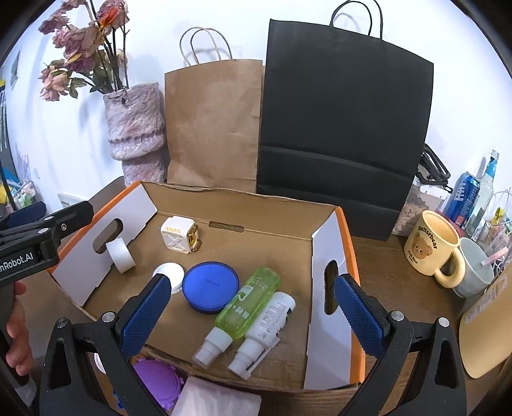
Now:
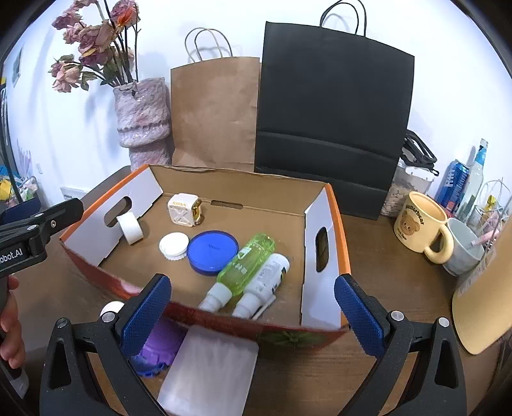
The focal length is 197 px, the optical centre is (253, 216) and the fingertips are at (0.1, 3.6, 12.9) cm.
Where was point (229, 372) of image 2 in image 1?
out of view
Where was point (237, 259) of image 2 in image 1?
[237, 300]
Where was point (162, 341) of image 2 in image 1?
[160, 387]
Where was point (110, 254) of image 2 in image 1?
[102, 282]
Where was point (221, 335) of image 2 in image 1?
[221, 387]
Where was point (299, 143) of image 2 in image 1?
[307, 159]
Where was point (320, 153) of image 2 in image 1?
[330, 171]
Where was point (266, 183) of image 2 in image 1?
[269, 205]
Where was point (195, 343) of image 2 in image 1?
[193, 394]
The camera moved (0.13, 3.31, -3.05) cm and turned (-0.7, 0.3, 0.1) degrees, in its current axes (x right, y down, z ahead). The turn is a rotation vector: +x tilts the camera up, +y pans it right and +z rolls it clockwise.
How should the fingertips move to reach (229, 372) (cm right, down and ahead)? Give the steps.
Same point in image 1: out of view, so can't triangulate
Depth ≈ 11.0 cm
Right of the camera ≈ -1.8 cm
Down from the camera ≈ 11.4 cm
From the fingertips = (right, down, depth) - fingertips = (-1.8, 11.4, 11.0) - (0.1, 3.6, 12.9) = (-1.9, 7.8, -1.9) cm
Between the fingers? no
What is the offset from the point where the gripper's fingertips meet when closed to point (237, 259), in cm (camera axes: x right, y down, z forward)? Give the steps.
Same point in image 1: (237, 300)
Lens distortion: too large to triangulate
Depth ≈ 21.1 cm
Right of the camera = (x - centre x) × depth / focal length = (237 - 253) × 21.1 / 197 = -1.7 cm
Down from the camera = (y - centre y) × depth / focal length = (259 - 216) × 21.1 / 197 = 4.6 cm
From the fingertips = (right, down, depth) - fingertips = (-1.7, 4.6, 21.1) - (0.1, 3.6, 12.9) = (-1.8, 1.0, 8.2) cm
Between the fingers? no
